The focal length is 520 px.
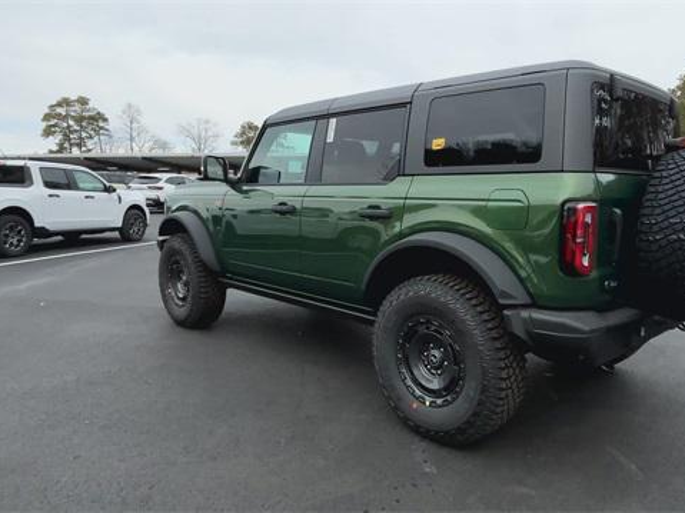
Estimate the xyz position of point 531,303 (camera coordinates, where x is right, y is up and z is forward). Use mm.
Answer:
(883, -221, 2347)

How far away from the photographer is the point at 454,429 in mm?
2522

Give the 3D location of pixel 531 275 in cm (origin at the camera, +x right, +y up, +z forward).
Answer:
(87, -9, 232)

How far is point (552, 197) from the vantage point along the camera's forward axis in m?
2.22

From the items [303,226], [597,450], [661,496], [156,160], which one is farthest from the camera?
[156,160]

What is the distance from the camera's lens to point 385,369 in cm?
287

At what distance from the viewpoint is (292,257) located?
12.1 ft

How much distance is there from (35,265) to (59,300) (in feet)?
10.2

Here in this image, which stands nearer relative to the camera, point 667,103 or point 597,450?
point 597,450

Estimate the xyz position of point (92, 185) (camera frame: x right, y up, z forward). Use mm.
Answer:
(-5084, 1463, 11022)

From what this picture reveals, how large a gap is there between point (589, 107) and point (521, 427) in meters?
1.71

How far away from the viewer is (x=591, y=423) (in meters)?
2.80

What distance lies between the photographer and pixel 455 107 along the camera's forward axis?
2777 mm

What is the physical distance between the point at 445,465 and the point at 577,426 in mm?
873

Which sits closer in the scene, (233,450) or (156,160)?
(233,450)

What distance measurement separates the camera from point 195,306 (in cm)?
461

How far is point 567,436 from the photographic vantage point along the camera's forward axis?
8.77 feet

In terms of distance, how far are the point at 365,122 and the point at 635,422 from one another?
2424 mm

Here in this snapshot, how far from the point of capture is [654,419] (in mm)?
2833

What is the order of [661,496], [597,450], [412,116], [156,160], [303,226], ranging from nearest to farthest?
[661,496], [597,450], [412,116], [303,226], [156,160]

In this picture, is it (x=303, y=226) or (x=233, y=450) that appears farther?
(x=303, y=226)

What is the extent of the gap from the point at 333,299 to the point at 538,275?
5.05ft

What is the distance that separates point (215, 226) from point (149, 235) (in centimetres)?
1032
